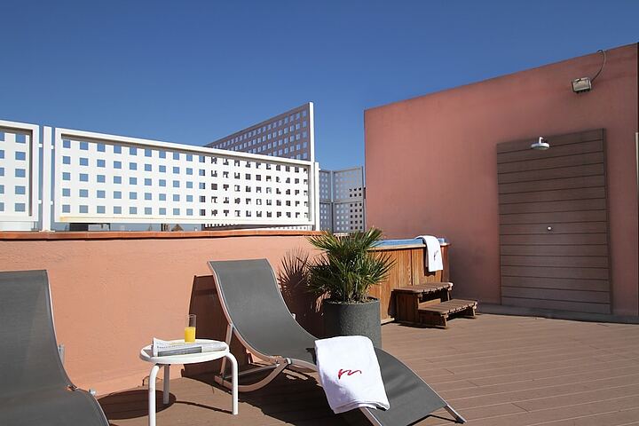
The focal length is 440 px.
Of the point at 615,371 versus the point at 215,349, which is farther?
the point at 615,371

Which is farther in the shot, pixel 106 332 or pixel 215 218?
pixel 215 218

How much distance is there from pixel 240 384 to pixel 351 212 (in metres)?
6.37

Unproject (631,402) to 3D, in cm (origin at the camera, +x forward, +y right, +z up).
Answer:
(301, 212, -129)

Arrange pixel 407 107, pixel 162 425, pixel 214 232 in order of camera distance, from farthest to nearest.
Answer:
pixel 407 107, pixel 214 232, pixel 162 425

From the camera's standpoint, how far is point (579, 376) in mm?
3600

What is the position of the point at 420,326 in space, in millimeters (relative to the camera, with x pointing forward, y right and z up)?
(5836, 1331, -1495)

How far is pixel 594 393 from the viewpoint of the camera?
10.5 feet

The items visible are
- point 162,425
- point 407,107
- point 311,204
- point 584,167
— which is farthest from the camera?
point 407,107

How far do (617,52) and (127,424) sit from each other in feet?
24.2

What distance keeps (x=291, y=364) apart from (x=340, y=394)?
1.62 feet

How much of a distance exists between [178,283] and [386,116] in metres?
6.26

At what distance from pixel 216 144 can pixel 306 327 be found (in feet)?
13.6

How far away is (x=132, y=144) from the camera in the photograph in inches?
153

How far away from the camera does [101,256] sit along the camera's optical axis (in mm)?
3398

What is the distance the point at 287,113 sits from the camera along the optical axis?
584 cm

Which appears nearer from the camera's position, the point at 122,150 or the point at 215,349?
the point at 215,349

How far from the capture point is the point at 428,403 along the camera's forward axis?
270 cm

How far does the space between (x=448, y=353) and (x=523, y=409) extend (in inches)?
59.8

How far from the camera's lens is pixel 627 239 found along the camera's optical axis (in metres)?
6.12

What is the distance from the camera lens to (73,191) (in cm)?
354

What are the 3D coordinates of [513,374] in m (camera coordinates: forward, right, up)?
(3.66, 1.61, -1.34)

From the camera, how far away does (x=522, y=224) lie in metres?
7.03
